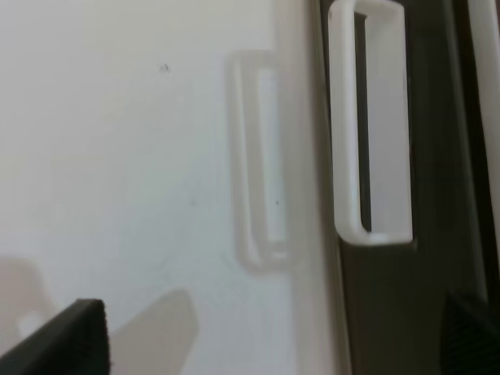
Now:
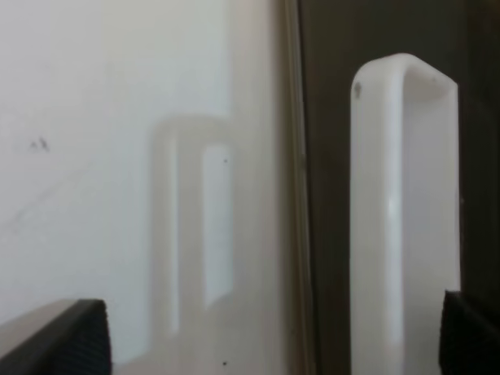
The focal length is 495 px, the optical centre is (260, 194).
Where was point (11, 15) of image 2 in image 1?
out of view
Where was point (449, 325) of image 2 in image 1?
on the gripper
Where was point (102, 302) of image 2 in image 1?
on the gripper
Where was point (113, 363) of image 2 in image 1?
on the gripper
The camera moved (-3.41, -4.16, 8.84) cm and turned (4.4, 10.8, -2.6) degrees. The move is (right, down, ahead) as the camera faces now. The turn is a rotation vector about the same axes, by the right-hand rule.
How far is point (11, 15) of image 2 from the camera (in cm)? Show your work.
In image 1: out of view, so can't triangulate
Estimated depth ≈ 11.6 cm
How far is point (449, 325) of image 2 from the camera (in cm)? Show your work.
In image 1: it moves with the camera, so can't triangulate
Estimated depth ≈ 11.3 cm
